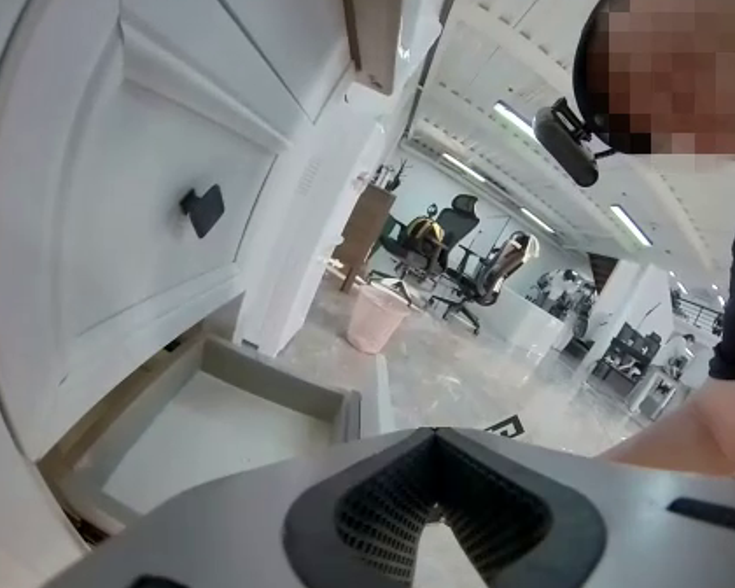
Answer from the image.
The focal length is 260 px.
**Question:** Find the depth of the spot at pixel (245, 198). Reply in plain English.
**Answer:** Looking through the camera, the spot at pixel (245, 198) is about 0.25 m away.

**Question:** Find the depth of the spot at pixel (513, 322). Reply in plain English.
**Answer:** Looking through the camera, the spot at pixel (513, 322) is about 3.13 m away.

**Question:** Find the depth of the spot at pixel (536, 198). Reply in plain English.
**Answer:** Looking through the camera, the spot at pixel (536, 198) is about 5.13 m away.

